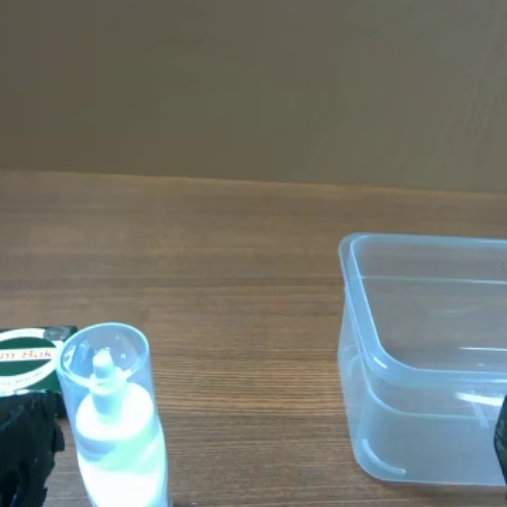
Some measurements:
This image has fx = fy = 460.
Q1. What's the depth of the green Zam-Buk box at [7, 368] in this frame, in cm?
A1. 28.1 centimeters

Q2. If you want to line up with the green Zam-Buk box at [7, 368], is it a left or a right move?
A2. Left

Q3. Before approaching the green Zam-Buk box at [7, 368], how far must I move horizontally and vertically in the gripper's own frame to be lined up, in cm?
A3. Left: 16.9 centimeters, down: 11.5 centimeters

